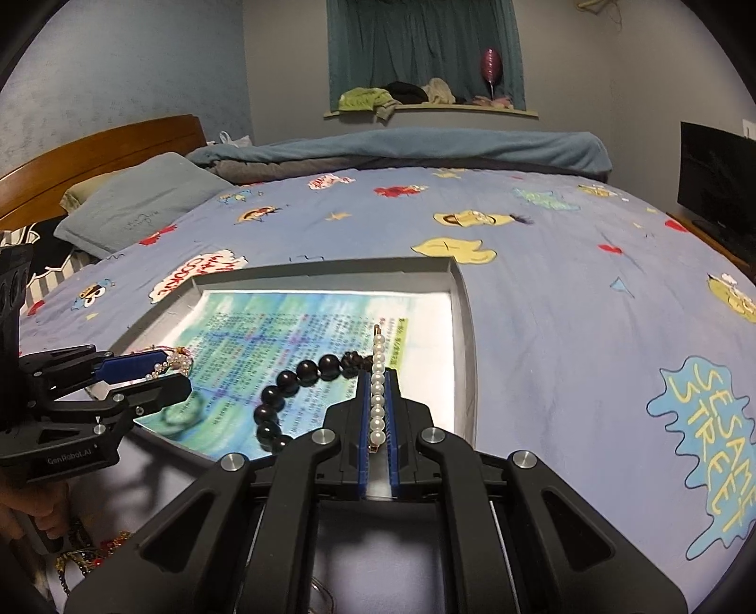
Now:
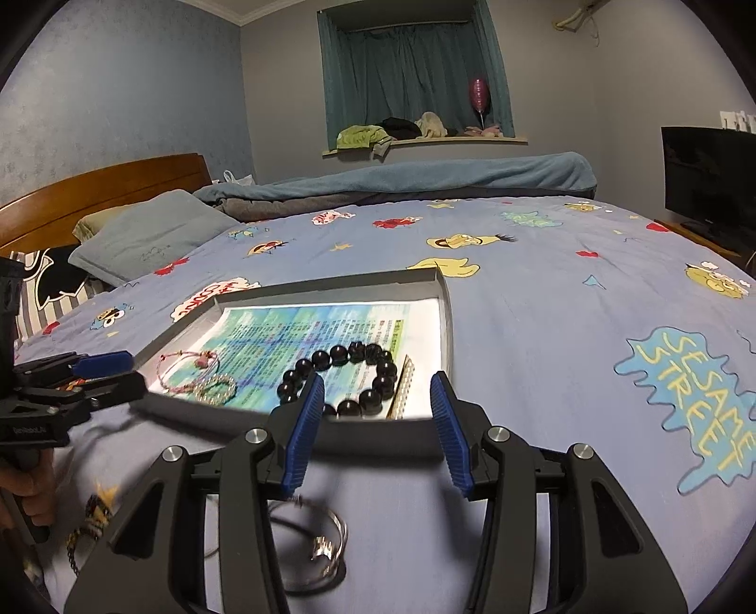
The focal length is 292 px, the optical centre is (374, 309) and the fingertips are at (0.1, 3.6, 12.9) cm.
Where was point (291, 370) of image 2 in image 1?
[271, 386]
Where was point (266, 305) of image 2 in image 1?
[249, 289]
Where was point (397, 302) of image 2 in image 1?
[400, 294]
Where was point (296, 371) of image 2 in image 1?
[276, 387]
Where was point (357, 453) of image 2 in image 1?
[356, 511]
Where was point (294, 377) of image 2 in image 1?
[273, 394]
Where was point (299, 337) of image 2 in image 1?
[284, 334]
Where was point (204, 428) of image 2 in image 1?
[173, 456]
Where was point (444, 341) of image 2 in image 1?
[461, 355]
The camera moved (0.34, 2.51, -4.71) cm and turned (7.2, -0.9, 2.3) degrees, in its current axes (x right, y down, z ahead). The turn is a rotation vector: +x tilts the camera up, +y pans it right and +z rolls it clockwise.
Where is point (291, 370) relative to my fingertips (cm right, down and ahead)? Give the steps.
Same point in image 1: (271, 386)
Lens distortion: small
Without the rotation = (271, 386) rotated by (-7.2, 0.9, -2.3) degrees = (276, 430)
Parallax in y = 430 − 370 = 60 px
Pixels from centre = 430 − 309 = 121 px
Depth = (focal length × move down − pixels from centre × move ahead) / parallax = (292 × 2.51 − 121 × (-4.71)) / 60 = (732.92 − (-569.91)) / 60 = 1302.83 / 60 = 21.7 cm
Right of the camera ≈ -6.5 cm
Down from the camera ≈ 4.7 cm
From the fingertips = (right, down, depth) − fingertips = (-6.5, 4.7, 21.7) − (0.1, 3.6, 12.9) = (-6.6, 1.1, 8.8) cm
If I closed now, would that point be between the fingertips? no
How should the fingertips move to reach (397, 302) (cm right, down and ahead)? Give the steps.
Same point in image 1: (400, 294)
Lens distortion: small
Without the rotation = (400, 294) rotated by (-7.2, 0.9, -2.3) degrees = (405, 330)
Parallax in y = 330 − 302 = 28 px
Pixels from centre = 330 − 309 = 21 px
Depth = (focal length × move down − pixels from centre × move ahead) / parallax = (292 × 2.51 − 21 × (-4.71)) / 28 = (732.92 − (-98.91)) / 28 = 831.83 / 28 = 29.7 cm
Right of the camera = (x − centre x) × depth / focal length = (397 − 374) × 29.7 / 292 = 2.3 cm
Down from the camera = (y − centre y) × depth / focal length = (302 − 309) × 29.7 / 292 = -0.7 cm
From the fingertips = (right, down, depth) − fingertips = (2.3, -0.7, 29.7) − (0.1, 3.6, 12.9) = (2.2, -4.3, 16.8) cm
If I closed now, would that point be between the fingertips? no
